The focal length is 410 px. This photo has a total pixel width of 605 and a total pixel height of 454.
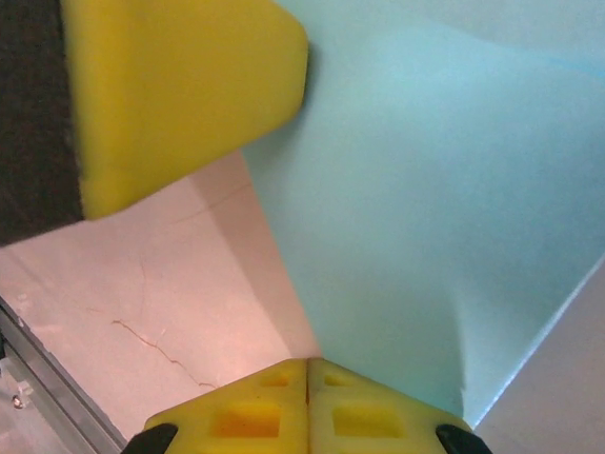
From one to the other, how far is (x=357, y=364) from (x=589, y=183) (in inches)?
2.12

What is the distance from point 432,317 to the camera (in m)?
0.07

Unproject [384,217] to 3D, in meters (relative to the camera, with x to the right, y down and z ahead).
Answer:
(0.014, -0.002, 0.072)

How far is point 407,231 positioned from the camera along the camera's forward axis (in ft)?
0.23

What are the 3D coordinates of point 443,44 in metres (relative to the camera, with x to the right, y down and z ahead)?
(0.020, -0.026, 0.059)

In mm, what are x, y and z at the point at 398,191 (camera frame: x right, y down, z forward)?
(16, -6, 69)

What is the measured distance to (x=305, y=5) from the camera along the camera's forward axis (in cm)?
7.0

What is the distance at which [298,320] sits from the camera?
9.3cm

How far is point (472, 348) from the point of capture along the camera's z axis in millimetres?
69

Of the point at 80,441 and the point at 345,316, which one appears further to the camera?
the point at 80,441

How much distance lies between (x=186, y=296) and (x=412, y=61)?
87mm

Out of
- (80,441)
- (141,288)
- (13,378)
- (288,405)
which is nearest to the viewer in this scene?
(288,405)

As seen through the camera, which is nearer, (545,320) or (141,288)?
(545,320)

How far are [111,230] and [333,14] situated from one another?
0.335 feet

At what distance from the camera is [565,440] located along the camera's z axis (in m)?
0.06

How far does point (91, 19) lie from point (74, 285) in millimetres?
154

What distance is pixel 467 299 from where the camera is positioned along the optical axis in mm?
67

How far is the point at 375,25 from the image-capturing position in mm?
64

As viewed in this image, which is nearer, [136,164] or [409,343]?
[136,164]

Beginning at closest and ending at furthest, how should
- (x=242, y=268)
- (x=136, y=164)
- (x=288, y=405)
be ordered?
(x=136, y=164) < (x=288, y=405) < (x=242, y=268)

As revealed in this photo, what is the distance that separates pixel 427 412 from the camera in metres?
0.07

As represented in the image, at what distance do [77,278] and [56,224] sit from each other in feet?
0.44
